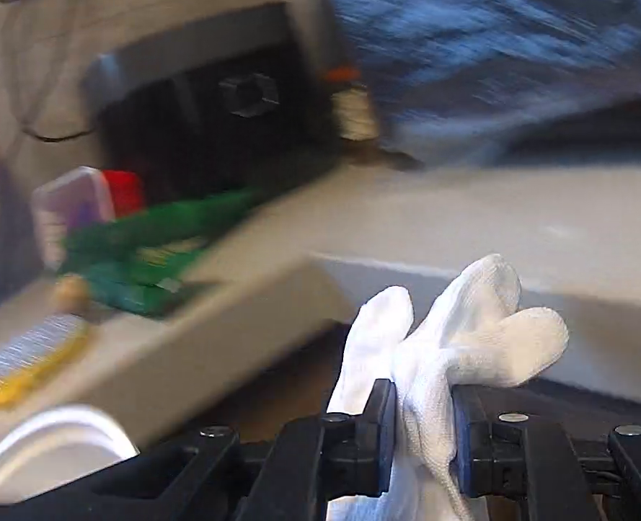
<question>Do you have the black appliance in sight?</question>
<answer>yes</answer>
